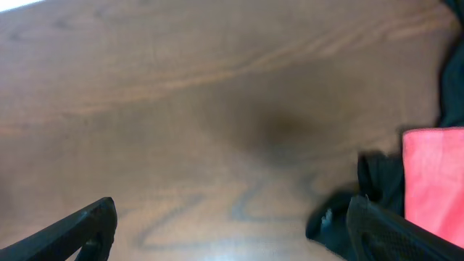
### Right or left: which way to slide the gripper toward the coral-red garment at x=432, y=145?
Right.

### Right or left: which way to slide the gripper toward the dark cloth at x=380, y=170?
Right.

### Advance the TCP 100 mm along its approach direction: would it remain short of the coral-red garment? (yes/no)
Yes.

